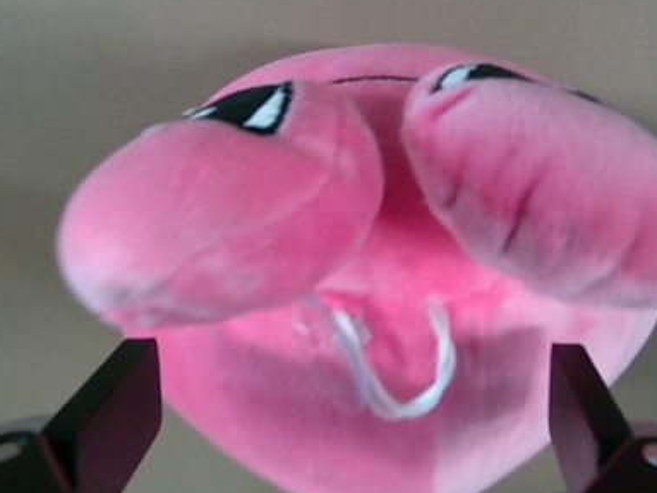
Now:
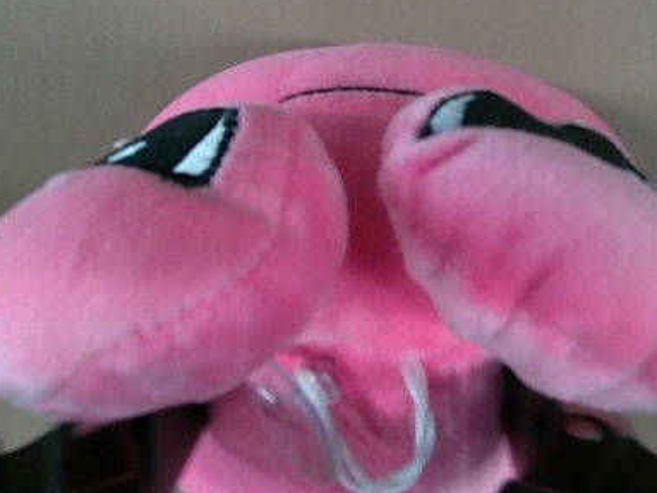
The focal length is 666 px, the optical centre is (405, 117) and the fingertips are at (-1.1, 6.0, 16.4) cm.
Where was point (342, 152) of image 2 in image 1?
[375, 124]
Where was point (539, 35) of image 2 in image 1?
[539, 38]
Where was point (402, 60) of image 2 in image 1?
[420, 55]
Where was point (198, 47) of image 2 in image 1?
[225, 54]
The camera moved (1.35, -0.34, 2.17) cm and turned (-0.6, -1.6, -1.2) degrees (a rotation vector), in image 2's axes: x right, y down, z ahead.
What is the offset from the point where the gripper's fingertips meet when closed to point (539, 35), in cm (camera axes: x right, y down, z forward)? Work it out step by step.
Same point in image 1: (539, 38)
Lens distortion: small
Corrected for the turn = (539, 38) rotated by (0.6, 1.6, 1.2) degrees = (560, 33)
Shift in x = 560 - 539 = 21 px
Pixels from centre = 560 - 405 = 155 px
Depth = (focal length * move right - pixels from centre * move ahead) / shift = (666 * 1.35 - 155 * 2.17) / 21 = (899.1 - 336.35) / 21 = 562.75 / 21 = 26.8 cm
Right of the camera = (x - centre x) * depth / focal length = (539 - 405) * 26.8 / 666 = 5.4 cm
Down from the camera = (y - centre y) * depth / focal length = (35 - 117) * 26.8 / 666 = -3.3 cm
Offset = (right, down, depth) - fingertips = (5.4, -3.3, 26.8) - (-1.1, 6.0, 16.4) = (6.5, -9.3, 10.4) cm
Would closing now pinch that exact spot? no
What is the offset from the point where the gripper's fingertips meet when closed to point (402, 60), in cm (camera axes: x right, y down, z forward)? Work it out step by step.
Same point in image 1: (420, 55)
Lens distortion: small
Corrected for the turn = (420, 55) rotated by (0.6, 1.6, 1.2) degrees = (440, 48)
Shift in x = 440 - 402 = 38 px
Pixels from centre = 440 - 405 = 35 px
Depth = (focal length * move right - pixels from centre * move ahead) / shift = (666 * 1.35 - 35 * 2.17) / 38 = (899.1 - 75.95) / 38 = 823.15 / 38 = 21.7 cm
Right of the camera = (x - centre x) * depth / focal length = (402 - 405) * 21.7 / 666 = -0.1 cm
Down from the camera = (y - centre y) * depth / focal length = (60 - 117) * 21.7 / 666 = -1.9 cm
Offset = (right, down, depth) - fingertips = (-0.1, -1.9, 21.7) - (-1.1, 6.0, 16.4) = (1.0, -7.9, 5.3) cm
Would closing now pinch that exact spot? no
